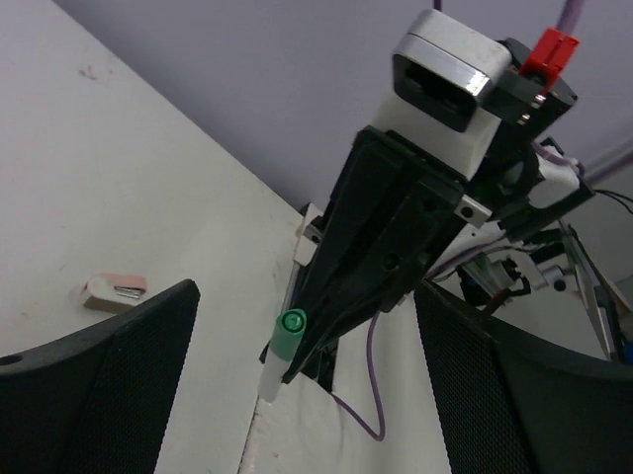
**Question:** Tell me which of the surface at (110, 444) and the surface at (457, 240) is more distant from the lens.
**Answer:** the surface at (457, 240)

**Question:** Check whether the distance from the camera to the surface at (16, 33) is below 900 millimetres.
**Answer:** yes

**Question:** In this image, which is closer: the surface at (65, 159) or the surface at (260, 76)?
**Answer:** the surface at (65, 159)

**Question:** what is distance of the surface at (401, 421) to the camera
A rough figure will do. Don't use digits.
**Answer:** six hundred sixty-four millimetres

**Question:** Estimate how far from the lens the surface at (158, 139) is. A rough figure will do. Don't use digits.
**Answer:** six hundred twenty millimetres

